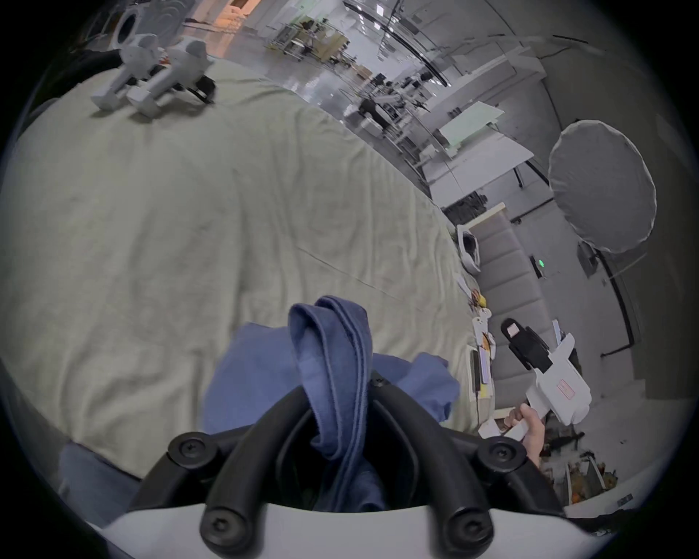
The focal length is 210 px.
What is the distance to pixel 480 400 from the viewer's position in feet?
1.924

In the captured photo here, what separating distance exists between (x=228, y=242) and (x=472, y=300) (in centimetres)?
94.7

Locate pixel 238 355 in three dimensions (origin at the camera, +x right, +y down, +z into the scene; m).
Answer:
(-0.124, 0.083, 0.201)

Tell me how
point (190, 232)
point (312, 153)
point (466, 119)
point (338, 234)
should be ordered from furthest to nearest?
point (466, 119) → point (312, 153) → point (338, 234) → point (190, 232)

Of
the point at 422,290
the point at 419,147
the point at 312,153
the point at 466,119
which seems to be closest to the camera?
the point at 312,153

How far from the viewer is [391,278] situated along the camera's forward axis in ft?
1.518

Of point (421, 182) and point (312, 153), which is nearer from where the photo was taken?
point (312, 153)

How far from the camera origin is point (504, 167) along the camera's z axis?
6.423 feet

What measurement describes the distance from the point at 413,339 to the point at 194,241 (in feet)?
1.444

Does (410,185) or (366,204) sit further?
(410,185)

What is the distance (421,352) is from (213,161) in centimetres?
56.1

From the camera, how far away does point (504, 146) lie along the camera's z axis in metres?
2.082

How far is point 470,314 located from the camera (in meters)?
0.775

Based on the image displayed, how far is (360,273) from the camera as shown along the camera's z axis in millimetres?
395

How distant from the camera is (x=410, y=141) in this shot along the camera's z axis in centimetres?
422.7

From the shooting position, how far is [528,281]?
78.1 cm

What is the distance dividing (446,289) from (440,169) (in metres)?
3.532

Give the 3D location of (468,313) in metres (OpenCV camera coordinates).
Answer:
(0.498, 0.136, 0.767)

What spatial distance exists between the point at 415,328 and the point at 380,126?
3448 mm

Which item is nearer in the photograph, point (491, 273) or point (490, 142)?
point (491, 273)

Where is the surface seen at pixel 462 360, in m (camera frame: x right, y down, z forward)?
(0.371, 0.261, 0.581)

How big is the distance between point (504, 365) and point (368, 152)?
1126 mm

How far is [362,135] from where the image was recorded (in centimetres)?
244.3
